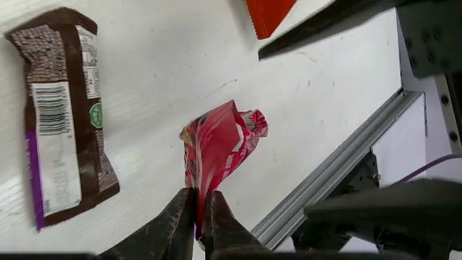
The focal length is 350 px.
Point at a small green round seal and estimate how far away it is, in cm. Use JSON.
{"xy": [95, 115], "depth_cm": 22.3}
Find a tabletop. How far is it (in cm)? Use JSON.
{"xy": [158, 33], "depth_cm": 26.4}
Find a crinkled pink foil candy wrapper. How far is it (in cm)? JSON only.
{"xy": [220, 143], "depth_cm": 13.3}
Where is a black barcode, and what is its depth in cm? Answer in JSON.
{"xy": [53, 108], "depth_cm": 20.2}
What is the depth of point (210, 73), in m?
0.302
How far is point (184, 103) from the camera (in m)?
0.290
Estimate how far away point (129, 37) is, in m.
0.249
